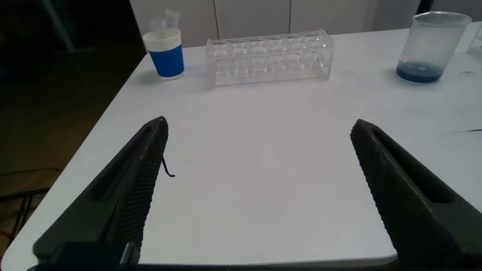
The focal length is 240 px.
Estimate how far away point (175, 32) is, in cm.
50.2
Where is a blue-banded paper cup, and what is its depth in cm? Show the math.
Pixel: (164, 48)
Edge pixels: (161, 38), (166, 79)
Size in pixels = sqrt((166 - 161)^2 + (79 - 38)^2) = 41 px
True size ≈ 8.5 cm
Depth = focal length * true size / size in pixels = 240 * 8.5 / 41 = 49.8 cm
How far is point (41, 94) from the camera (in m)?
2.26
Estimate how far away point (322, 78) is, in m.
0.48
